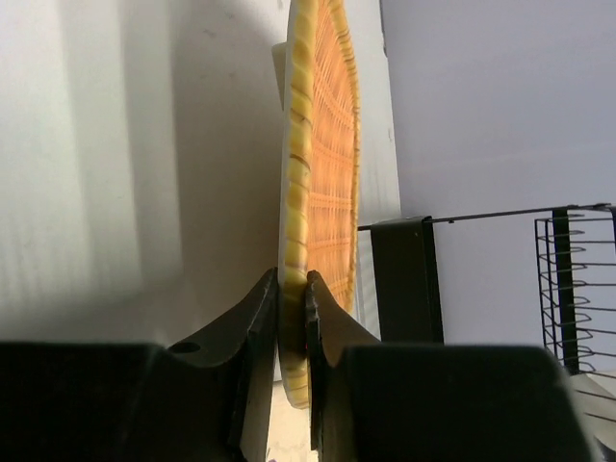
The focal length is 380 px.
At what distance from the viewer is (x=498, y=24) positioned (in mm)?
666

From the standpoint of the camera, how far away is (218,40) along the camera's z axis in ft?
0.617

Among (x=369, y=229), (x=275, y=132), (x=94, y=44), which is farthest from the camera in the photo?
(x=369, y=229)

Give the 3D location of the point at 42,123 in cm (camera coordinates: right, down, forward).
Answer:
(-7.4, -3.1, 10.4)

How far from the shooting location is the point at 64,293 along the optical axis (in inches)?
4.17

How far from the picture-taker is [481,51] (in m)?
0.680

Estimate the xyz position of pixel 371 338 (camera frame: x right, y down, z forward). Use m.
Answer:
(0.014, 0.022, 0.082)

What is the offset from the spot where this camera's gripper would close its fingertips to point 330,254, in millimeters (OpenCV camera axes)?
(18, -7, 51)

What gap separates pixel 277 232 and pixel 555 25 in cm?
69.6

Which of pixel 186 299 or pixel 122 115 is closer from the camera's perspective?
pixel 122 115

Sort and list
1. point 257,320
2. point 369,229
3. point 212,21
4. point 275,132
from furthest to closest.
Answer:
point 369,229 → point 275,132 → point 212,21 → point 257,320

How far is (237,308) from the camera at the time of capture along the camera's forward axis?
102 millimetres

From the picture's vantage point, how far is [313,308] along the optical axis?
10.2 centimetres

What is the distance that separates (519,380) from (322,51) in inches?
6.80

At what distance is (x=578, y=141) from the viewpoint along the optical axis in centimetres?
64.6

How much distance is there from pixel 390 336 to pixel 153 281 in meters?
0.298

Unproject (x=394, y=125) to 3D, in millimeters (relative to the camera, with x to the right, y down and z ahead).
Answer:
(171, -221, 749)

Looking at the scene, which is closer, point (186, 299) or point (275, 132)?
point (186, 299)

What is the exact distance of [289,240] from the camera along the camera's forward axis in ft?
0.408

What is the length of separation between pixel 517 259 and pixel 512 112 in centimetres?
27.0

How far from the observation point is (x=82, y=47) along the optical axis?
117mm

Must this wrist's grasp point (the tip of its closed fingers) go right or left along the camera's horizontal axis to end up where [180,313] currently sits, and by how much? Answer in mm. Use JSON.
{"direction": "left", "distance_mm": 44}

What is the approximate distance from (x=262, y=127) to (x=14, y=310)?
0.535 feet

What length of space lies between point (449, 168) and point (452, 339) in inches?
13.36

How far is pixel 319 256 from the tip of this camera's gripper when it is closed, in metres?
0.032

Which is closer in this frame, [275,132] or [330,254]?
[330,254]

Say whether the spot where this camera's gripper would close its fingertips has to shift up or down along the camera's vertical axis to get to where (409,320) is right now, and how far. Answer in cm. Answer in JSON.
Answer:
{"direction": "down", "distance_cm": 6.7}
